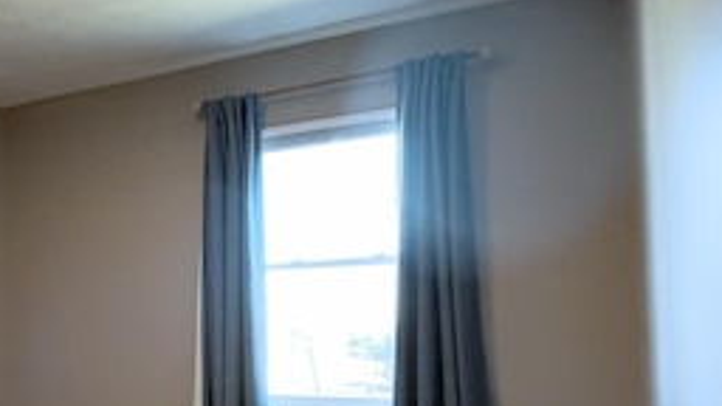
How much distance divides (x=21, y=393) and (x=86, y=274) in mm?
759

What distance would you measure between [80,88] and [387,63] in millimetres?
1566

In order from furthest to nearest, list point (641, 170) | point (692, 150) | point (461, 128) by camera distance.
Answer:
point (461, 128), point (641, 170), point (692, 150)

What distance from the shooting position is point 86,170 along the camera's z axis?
3716 mm

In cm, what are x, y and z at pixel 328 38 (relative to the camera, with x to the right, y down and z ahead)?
(-18, -71, 352)

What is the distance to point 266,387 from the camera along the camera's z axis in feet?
10.8

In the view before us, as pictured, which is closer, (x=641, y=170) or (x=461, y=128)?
(x=641, y=170)

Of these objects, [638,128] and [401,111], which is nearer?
[638,128]

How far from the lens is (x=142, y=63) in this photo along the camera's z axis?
3.56 metres

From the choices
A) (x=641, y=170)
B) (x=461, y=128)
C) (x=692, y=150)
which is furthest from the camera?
(x=461, y=128)

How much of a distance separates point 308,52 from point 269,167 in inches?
21.0

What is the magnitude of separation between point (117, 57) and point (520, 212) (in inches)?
74.7

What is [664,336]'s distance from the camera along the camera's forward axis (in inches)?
91.7

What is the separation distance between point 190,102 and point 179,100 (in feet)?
0.21

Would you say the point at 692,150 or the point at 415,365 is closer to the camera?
the point at 692,150

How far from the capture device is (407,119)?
3258 mm

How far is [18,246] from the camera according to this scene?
374cm

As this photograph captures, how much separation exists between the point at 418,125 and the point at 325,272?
28.4 inches

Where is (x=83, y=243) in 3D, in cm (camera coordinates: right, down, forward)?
(-143, 19, 365)

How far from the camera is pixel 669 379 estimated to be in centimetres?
223

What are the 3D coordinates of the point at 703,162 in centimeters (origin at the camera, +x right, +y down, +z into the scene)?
(65, -6, 178)

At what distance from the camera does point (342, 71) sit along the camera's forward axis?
3.47m

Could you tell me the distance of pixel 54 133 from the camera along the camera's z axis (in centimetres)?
380
